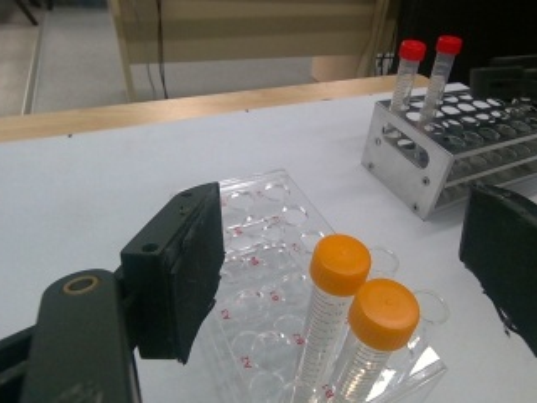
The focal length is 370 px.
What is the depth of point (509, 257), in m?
0.083
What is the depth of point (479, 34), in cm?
123.4
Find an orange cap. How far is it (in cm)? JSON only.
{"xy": [383, 318], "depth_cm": 11.0}
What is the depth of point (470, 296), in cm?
27.6
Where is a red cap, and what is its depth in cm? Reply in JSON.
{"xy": [413, 49], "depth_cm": 30.8}
